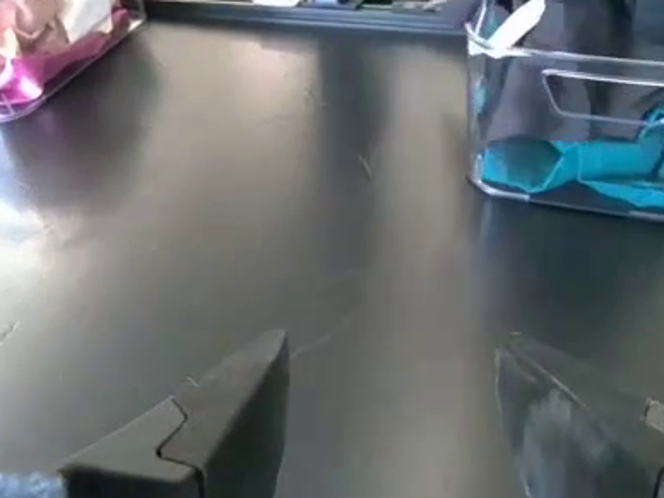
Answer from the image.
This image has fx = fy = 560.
Operator: Can you tell me the distance from the gripper's fingers to the teal towel seen at column 601, row 165? A rough figure will do.
Robot: 11 inches.
